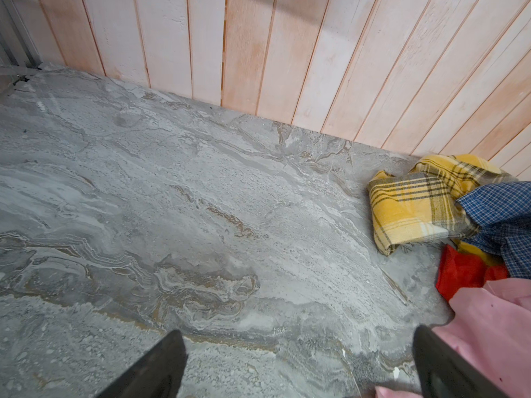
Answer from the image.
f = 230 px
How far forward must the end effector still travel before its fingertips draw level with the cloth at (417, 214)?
21.9 centimetres ahead.
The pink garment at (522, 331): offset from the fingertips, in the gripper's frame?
It's 21.5 centimetres right, 10.8 centimetres down and 8.2 centimetres forward in the gripper's frame.
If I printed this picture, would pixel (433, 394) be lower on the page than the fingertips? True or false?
True.
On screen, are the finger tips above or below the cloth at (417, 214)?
In the picture, the finger tips are below the cloth at (417, 214).
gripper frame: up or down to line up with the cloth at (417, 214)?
For pointing at the cloth at (417, 214), the required vertical shift in the tool frame is down.
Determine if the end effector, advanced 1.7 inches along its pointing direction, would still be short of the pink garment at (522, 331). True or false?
True
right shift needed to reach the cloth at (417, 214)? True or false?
True
